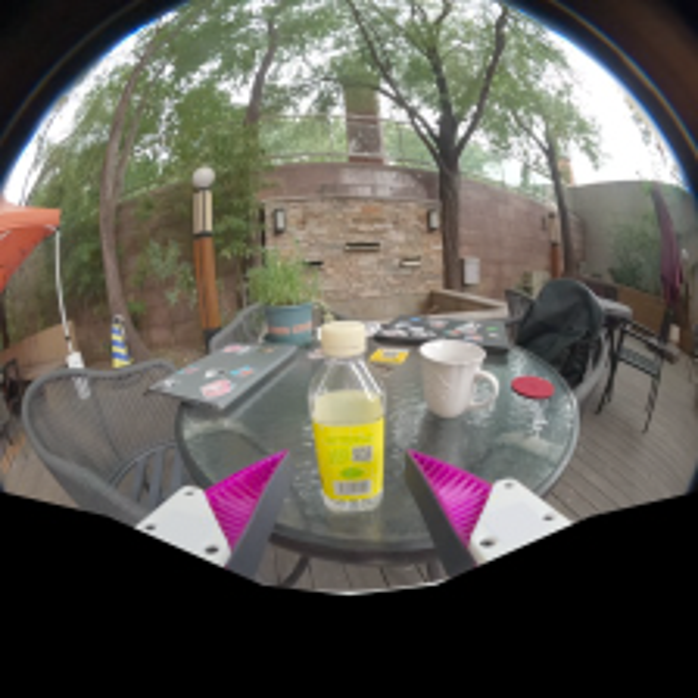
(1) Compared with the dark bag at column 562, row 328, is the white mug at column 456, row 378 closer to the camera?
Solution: Yes
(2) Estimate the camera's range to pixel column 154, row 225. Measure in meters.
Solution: Approximately 2.432 m
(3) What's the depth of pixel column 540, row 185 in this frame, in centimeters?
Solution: Approximately 379.7 cm
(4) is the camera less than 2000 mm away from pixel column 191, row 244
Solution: No
